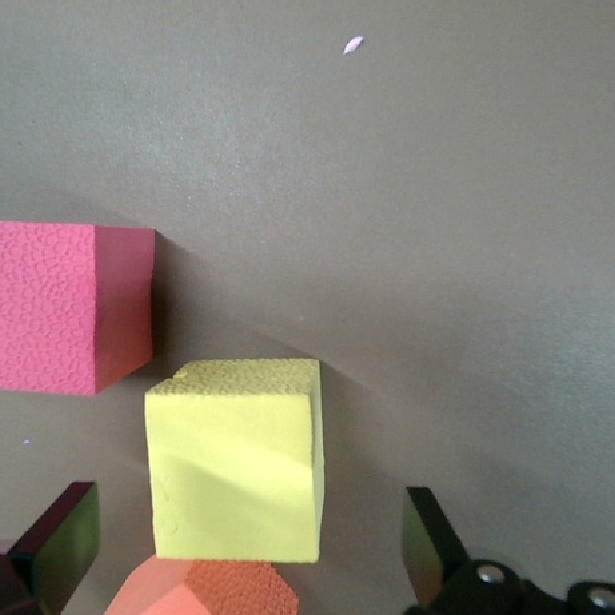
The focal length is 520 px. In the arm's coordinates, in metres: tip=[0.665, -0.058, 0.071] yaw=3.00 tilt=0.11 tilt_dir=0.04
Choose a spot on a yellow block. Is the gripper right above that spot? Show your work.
Yellow block: pixel (234, 426)
Spot straight below the gripper: (260, 489)
Error right in the picture ~ -0.008 m
Error up in the picture ~ 0.023 m
Picture right, in the arm's axes = (cos(yaw), sin(yaw)) = (cos(3.00), sin(3.00)) = (-0.990, 0.141)
Picture up, in the arm's axes = (-sin(yaw), cos(yaw)) = (-0.141, -0.990)
Move = error right * picture right + error up * picture up = -0.008 * (-0.990, 0.141) + 0.023 * (-0.141, -0.990) = (0.005, -0.024) m
Target = tip + move = (0.665, -0.058) + (0.005, -0.024) = (0.670, -0.082) m
Distance to move = sqrt(0.005**2 + (-0.024)**2) = 0.025 m
Lined up (within 0.02 m)? 0.025 >= 0.02, so no
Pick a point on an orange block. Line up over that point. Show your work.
Orange block: pixel (171, 595)
Spot straight below the gripper: (260, 489)
Error right in the picture ~ -0.035 m
Error up in the picture ~ -0.044 m
Picture right, in the arm's axes = (cos(yaw), sin(yaw)) = (cos(3.00), sin(3.00)) = (-0.990, 0.141)
Picture up, in the arm's axes = (-sin(yaw), cos(yaw)) = (-0.141, -0.990)
Move = error right * picture right + error up * picture up = -0.035 * (-0.990, 0.141) + (-0.044) * (-0.141, -0.990) = (0.041, 0.039) m
Target = tip + move = (0.665, -0.058) + (0.041, 0.039) = (0.706, -0.019) m
Distance to move = sqrt(0.041**2 + 0.039**2) = 0.057 m
Already lined up (within 0.02 m)? 0.057 >= 0.02, so no
